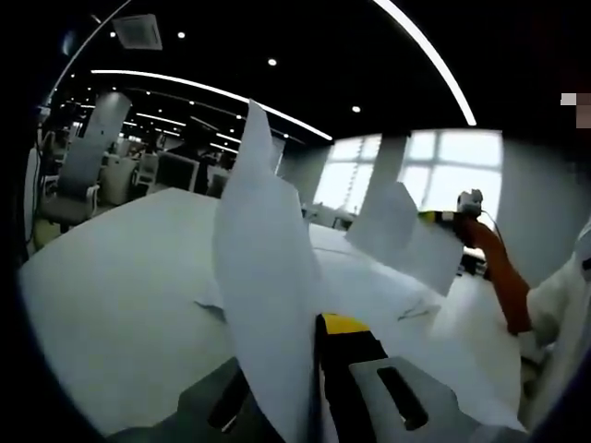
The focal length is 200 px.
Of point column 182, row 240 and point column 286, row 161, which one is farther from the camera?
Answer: point column 286, row 161
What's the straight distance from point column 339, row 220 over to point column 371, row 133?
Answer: 6.8ft
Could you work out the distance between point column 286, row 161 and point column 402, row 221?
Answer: 23.2ft
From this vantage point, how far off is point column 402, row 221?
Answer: 1.5ft
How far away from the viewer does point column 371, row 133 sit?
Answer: 12.3ft
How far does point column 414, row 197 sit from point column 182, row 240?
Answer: 10.0ft
